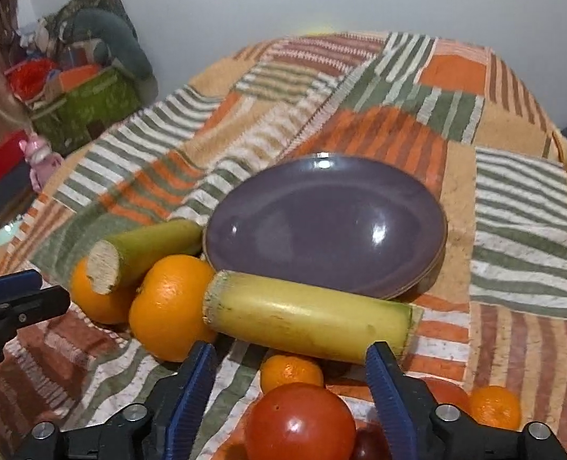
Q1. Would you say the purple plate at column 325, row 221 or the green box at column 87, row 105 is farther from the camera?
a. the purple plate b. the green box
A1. b

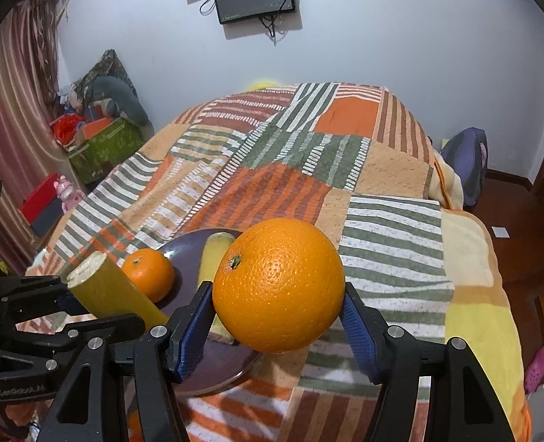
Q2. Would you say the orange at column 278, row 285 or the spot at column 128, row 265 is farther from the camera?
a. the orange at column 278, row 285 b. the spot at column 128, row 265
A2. b

